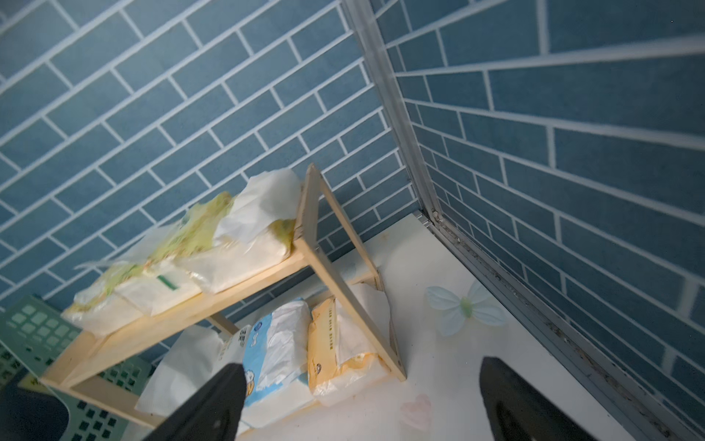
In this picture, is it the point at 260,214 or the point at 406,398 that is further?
the point at 406,398

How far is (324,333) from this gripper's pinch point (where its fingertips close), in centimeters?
26.2

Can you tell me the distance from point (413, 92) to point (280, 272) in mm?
340

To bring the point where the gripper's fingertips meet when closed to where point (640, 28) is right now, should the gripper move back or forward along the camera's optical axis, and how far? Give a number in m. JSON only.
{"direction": "forward", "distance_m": 0.030}

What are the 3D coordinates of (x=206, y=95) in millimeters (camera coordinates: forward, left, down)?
(414, 250, -207)

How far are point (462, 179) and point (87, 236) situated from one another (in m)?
0.688

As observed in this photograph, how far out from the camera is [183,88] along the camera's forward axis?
403mm

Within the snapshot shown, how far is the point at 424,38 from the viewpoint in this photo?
0.302 metres

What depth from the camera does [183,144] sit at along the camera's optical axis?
0.437 m

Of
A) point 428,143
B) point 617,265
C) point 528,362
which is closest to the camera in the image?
point 617,265

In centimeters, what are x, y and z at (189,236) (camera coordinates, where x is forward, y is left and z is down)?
(24.5, 16.5, 0.7)

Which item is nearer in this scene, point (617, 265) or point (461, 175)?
point (617, 265)

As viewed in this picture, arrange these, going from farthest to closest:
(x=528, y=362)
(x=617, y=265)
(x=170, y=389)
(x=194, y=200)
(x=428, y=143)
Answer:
(x=194, y=200) → (x=428, y=143) → (x=170, y=389) → (x=528, y=362) → (x=617, y=265)

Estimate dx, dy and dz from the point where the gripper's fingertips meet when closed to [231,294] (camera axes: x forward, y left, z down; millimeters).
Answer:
(130, 114, 5)

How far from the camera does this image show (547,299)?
0.339 m

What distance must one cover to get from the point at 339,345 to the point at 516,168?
0.278m

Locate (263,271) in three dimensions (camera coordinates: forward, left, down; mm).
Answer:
(224, 84, 36)

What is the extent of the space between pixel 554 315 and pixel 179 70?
649mm

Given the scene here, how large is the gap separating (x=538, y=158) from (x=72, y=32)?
2.016 ft

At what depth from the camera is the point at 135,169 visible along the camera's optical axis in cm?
44.0

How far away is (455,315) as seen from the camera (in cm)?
34.7

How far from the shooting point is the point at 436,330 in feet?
1.134

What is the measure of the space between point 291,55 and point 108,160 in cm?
35.5

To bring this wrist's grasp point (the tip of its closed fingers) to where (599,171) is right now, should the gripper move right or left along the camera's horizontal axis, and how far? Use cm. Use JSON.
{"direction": "right", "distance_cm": 17.9}

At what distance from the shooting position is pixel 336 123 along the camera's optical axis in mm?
480

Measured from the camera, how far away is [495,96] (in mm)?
241

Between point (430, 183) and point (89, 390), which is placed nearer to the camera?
point (89, 390)
